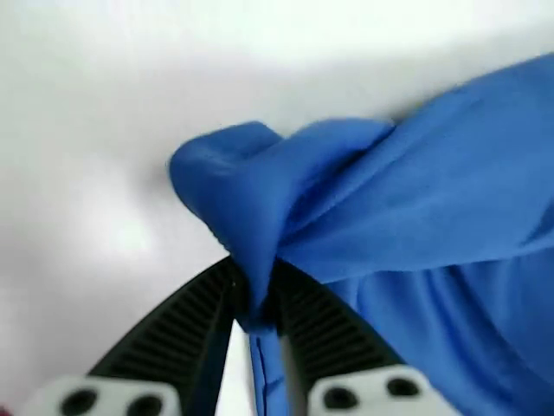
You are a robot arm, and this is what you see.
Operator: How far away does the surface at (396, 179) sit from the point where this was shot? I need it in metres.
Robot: 0.152
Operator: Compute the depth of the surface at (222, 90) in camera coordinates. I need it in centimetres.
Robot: 14.7
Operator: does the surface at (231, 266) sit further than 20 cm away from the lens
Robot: no
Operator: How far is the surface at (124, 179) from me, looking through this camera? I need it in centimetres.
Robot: 15.9
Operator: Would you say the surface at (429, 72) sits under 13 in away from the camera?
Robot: yes
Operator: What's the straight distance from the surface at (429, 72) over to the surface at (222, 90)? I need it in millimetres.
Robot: 77
